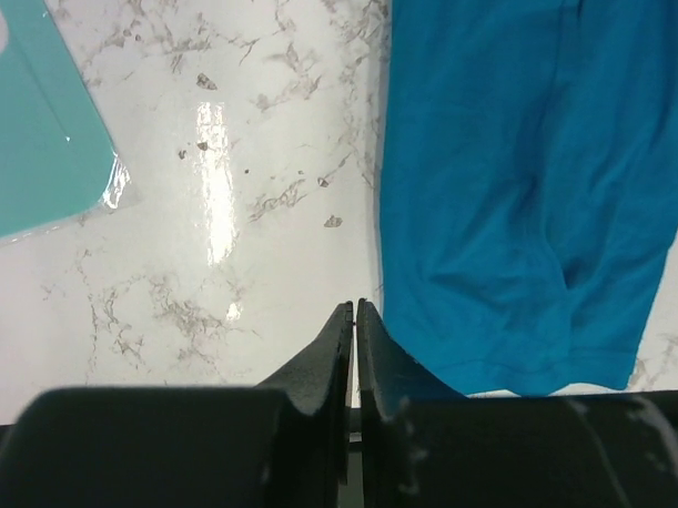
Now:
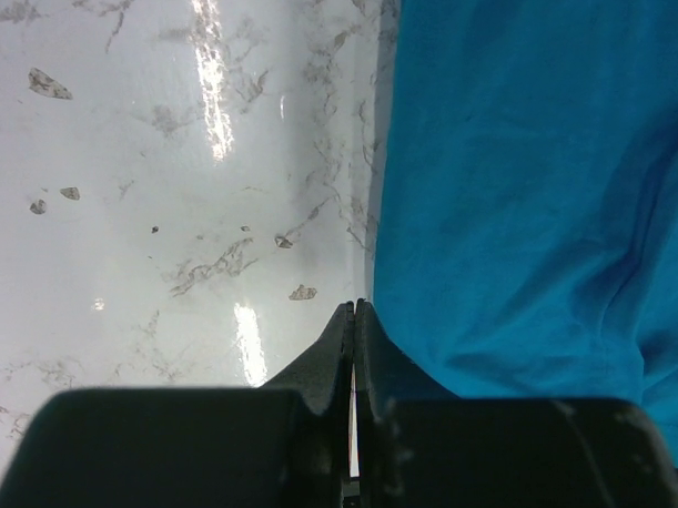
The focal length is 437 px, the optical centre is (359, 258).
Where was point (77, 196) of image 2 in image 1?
[205, 148]
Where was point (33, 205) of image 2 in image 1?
[180, 153]
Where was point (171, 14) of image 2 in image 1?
[275, 47]
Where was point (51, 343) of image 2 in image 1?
[163, 259]
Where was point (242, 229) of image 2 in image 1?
[299, 172]
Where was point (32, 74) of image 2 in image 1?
[199, 76]
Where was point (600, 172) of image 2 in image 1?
[508, 135]
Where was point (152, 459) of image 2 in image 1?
on the gripper
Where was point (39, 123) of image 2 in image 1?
[195, 103]
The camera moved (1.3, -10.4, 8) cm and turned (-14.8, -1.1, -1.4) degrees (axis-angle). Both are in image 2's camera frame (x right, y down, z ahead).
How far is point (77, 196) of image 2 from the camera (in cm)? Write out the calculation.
Match in image 1: (205, 148)
Lens distortion: small
Without the rotation = (205, 148) rotated by (14.8, 1.1, 1.4) degrees = (203, 14)
Parallax in y = 14 − 196 = -182 px
Pixels from centre = 14 − 258 = -244 px
Depth = (focal length × move down − pixels from centre × move ahead) / parallax = (437 × (-10.4) − (-244) × 8) / (-182) = (-4544.8 − (-1952)) / (-182) = -2592.8 / (-182) = 14.2 cm
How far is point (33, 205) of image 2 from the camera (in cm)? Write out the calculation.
Match in image 1: (180, 153)
Lens distortion: small
Without the rotation = (180, 153) rotated by (14.8, 1.1, 1.4) degrees = (176, 19)
Parallax in y = 19 − 205 = -186 px
Pixels from centre = 19 − 258 = -239 px
Depth = (focal length × move down − pixels from centre × move ahead) / parallax = (437 × (-10.4) − (-239) × 8) / (-186) = (-4544.8 − (-1912)) / (-186) = -2632.8 / (-186) = 14.2 cm
